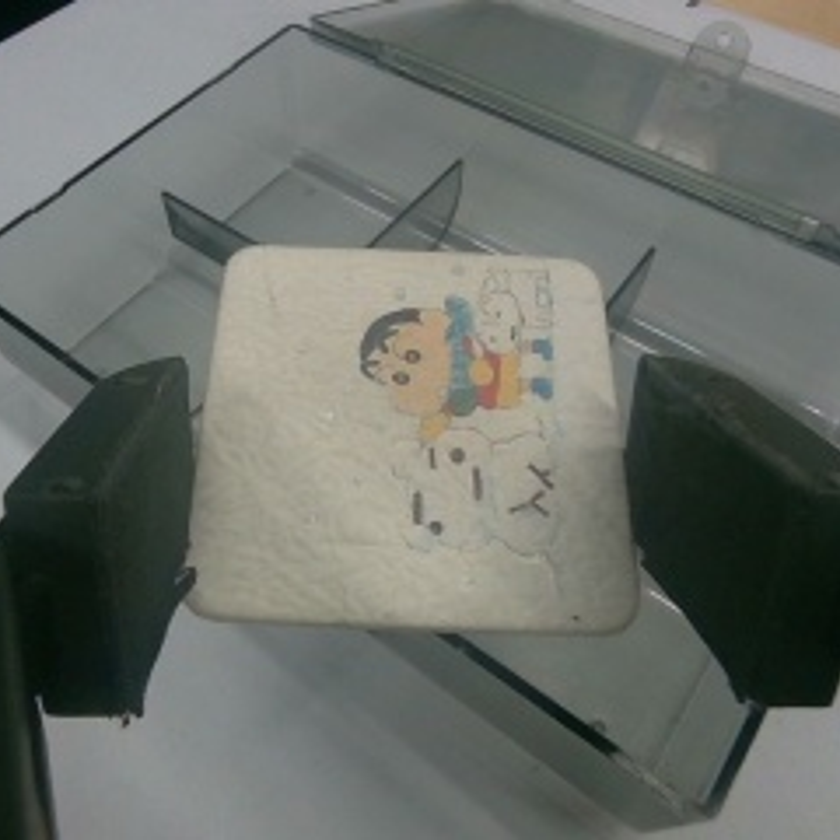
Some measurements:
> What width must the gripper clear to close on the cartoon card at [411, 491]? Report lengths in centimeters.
5.2 cm
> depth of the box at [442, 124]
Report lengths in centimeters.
21.2 cm
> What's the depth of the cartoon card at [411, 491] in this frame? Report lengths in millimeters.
91 mm
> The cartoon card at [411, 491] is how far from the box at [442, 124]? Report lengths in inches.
6.0 in
